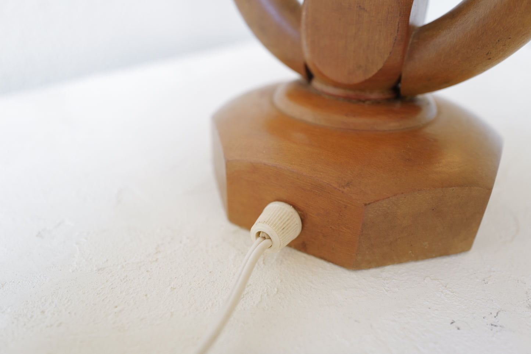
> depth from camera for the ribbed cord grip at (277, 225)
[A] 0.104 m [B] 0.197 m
[B]
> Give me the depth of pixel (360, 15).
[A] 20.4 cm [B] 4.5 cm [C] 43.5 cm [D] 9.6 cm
[A]
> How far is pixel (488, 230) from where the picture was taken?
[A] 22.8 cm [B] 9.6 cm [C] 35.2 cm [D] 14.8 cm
[A]
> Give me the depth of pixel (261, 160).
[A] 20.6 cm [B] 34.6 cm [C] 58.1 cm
[A]
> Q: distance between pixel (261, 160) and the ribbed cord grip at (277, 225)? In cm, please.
2.6 cm
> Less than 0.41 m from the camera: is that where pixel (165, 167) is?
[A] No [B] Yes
[B]
